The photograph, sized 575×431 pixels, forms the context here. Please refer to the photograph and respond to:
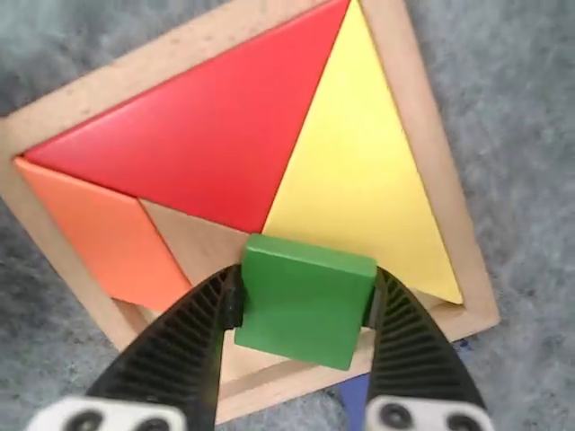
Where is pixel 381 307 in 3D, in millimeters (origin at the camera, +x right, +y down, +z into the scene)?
(23, 24, 108)

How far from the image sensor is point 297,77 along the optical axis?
0.107m

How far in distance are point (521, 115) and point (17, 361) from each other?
0.626ft

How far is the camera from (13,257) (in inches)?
5.28

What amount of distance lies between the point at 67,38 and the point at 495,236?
141 millimetres

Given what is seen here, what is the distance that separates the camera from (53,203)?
12.2 centimetres

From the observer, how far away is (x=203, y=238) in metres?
0.127

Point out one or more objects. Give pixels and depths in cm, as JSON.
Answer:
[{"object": "orange parallelogram", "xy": [99, 233], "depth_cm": 12.5}, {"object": "red triangle", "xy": [189, 143], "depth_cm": 11.6}, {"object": "yellow triangle", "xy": [360, 180], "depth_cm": 12.0}, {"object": "green square", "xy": [306, 301], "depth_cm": 11.9}]

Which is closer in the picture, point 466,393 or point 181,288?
point 466,393

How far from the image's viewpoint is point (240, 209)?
12.4 centimetres

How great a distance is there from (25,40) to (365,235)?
0.111 metres

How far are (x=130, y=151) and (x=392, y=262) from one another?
8.6 cm

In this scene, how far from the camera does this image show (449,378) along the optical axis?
8.5 centimetres

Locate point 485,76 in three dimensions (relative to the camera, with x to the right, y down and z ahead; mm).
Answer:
(54, -40, 116)

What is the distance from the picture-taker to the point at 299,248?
0.391 ft

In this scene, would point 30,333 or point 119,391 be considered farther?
point 30,333

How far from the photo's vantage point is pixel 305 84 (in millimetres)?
108

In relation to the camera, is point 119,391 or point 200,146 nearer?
point 119,391
